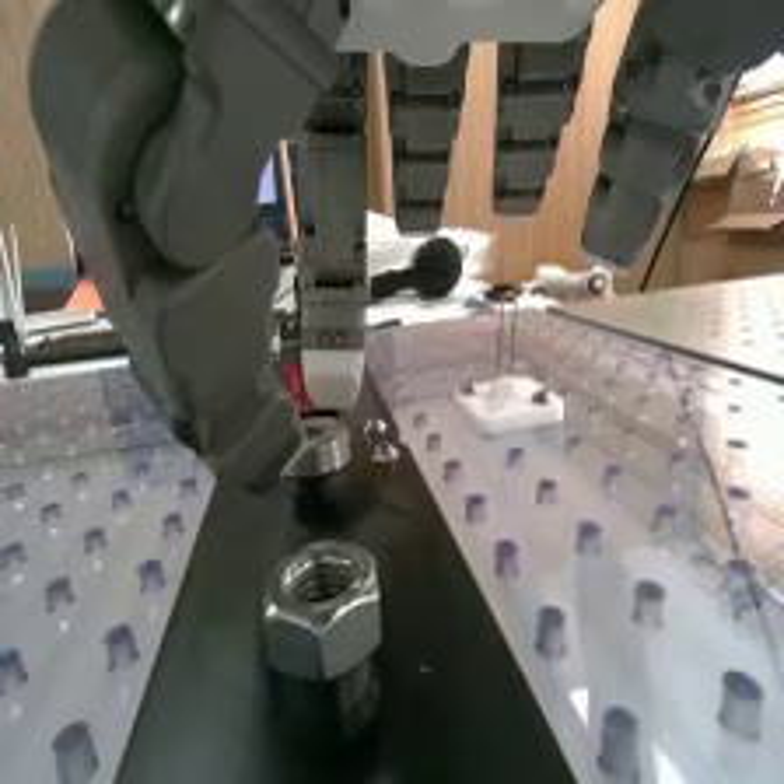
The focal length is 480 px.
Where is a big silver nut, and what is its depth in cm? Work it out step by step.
Pixel: (323, 607)
Opposite edges: (264, 612), (379, 612)
Apparent size = 379 - 264 = 115 px
True size ~ 1.8 cm
Distance from the camera = focal length * true size / apparent size = 480 * 1.8 / 115 = 7.5 cm
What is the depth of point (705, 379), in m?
0.232
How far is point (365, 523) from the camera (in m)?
0.133
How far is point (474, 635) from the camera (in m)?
0.095
